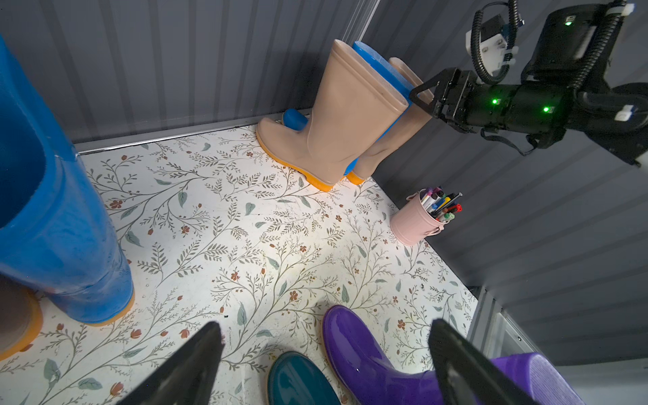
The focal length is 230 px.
Operator: Suppose the bright blue rubber rain boot at [61, 255] stays put and the beige boot at [361, 104] gets nudged toward it. Seen from the camera, does the beige boot at [361, 104] slide left or right?
Robot: Left.
Operator: To slide the beige boot at [361, 104] away from the bright blue rubber rain boot at [61, 255], which way do I push it, right or left, from the camera's view?
Robot: Right.
